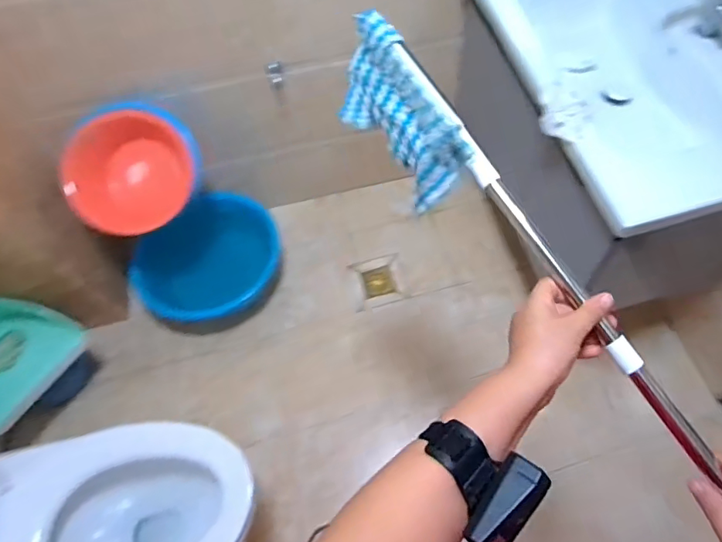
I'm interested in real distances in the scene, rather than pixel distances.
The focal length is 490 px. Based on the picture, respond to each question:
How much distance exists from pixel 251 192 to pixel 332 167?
0.801 ft

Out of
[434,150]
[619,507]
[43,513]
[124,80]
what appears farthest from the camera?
[124,80]

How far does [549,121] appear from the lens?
0.803 metres

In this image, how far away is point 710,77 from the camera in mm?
792

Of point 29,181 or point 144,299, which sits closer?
point 29,181

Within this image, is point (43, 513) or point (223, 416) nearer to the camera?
point (43, 513)

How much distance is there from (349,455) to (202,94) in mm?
986

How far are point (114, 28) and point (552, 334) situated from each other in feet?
3.747

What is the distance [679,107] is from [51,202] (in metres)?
1.337

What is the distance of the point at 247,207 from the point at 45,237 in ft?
1.513

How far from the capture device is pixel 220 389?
134.6cm

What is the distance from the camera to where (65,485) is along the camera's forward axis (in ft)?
3.201

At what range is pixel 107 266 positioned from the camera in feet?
4.475

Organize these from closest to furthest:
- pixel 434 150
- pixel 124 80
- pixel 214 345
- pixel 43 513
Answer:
pixel 434 150, pixel 43 513, pixel 124 80, pixel 214 345

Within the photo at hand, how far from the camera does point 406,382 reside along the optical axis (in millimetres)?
1361

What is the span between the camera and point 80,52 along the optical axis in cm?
109.7

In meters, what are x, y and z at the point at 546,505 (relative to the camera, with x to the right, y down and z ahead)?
(0.423, 0.525, 1.110)

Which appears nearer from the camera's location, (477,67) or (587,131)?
(587,131)

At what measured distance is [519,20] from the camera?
2.906 ft

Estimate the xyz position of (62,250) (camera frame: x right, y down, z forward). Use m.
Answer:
(-0.688, -0.054, 1.259)

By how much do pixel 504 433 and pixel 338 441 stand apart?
0.970 metres

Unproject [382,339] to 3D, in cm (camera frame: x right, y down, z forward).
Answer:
(7.1, 19.4, 144.0)

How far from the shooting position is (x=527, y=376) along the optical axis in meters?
0.421
